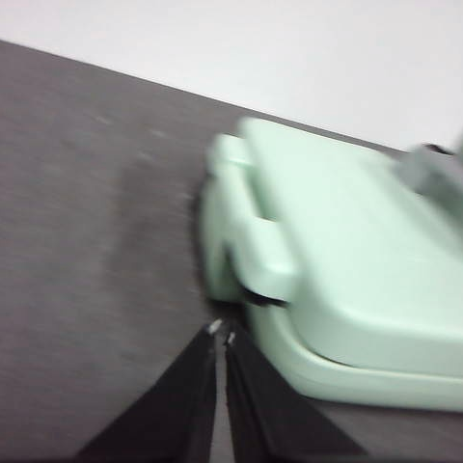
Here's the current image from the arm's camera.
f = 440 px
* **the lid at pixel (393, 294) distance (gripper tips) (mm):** 137
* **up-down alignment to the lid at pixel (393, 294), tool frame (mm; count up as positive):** -40
